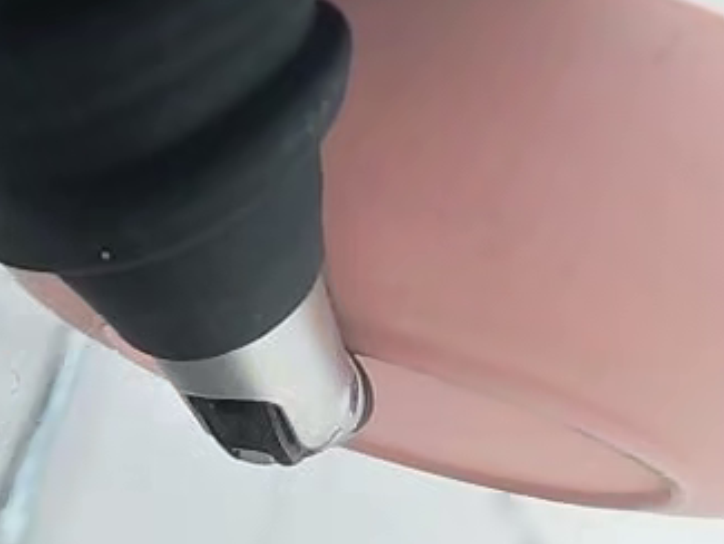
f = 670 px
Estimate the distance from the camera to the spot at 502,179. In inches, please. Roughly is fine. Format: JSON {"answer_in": 3}
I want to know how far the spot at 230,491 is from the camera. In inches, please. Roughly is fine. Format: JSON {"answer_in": 18}
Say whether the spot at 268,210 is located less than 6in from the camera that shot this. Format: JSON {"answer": true}
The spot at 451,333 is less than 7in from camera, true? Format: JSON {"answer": true}
